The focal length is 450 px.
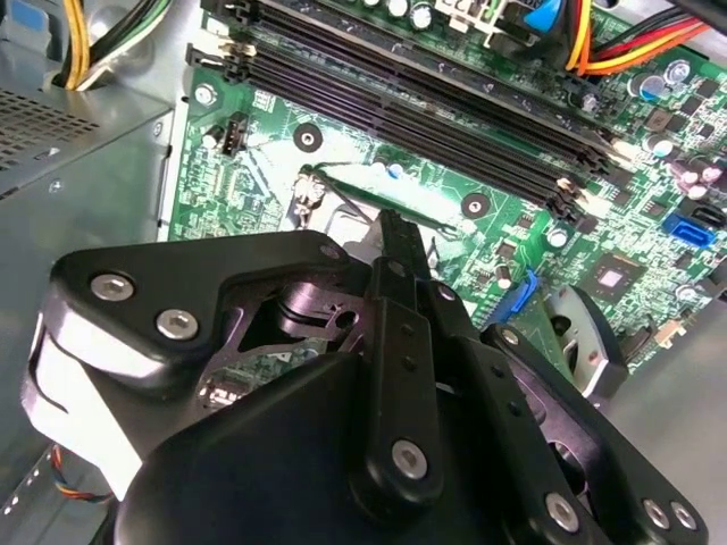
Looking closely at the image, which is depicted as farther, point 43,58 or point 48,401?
point 43,58

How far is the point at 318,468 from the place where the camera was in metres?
0.063

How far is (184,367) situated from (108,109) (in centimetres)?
14.4

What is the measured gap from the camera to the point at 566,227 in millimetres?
192

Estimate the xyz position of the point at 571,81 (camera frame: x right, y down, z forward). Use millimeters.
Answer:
(69, -62, 146)

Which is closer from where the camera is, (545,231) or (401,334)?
(401,334)

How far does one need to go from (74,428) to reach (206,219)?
14.7cm

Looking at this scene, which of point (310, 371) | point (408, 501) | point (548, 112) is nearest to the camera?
point (408, 501)

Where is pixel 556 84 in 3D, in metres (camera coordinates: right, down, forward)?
(0.070, -0.067, 0.162)

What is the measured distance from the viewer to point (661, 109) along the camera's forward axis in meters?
0.162

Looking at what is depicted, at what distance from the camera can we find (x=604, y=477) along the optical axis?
88mm

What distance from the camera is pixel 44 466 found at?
19.1 centimetres

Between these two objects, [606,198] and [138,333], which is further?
[606,198]

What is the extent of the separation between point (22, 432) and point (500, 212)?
0.205 meters

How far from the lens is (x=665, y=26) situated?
11.3 centimetres

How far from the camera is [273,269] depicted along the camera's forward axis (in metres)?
0.096

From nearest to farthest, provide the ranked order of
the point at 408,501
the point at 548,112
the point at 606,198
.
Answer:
1. the point at 408,501
2. the point at 548,112
3. the point at 606,198

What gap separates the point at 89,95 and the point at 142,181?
3.7cm

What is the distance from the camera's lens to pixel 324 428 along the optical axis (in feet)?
0.231

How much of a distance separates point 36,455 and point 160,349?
17.1 centimetres

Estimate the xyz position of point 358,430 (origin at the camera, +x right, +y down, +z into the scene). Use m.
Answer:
(-0.001, 0.025, 0.069)

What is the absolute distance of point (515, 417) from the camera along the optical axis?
0.082 m

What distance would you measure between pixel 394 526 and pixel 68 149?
143mm
